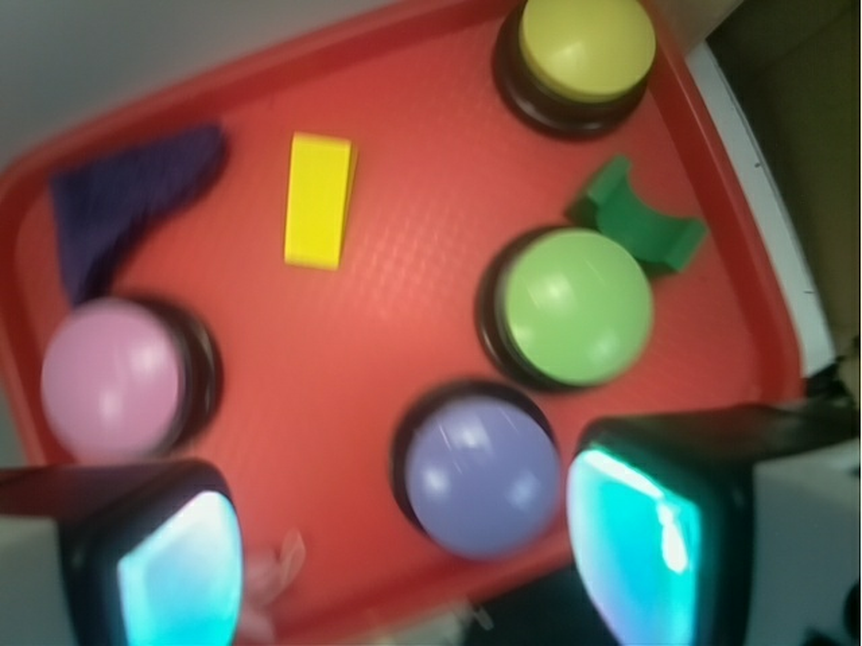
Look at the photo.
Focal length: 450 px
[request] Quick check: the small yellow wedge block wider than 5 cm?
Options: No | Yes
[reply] No
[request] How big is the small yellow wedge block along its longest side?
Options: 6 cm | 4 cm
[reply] 6 cm
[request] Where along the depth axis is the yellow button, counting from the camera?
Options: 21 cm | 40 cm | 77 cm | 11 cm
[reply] 21 cm
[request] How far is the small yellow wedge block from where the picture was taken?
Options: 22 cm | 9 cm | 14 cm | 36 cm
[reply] 22 cm
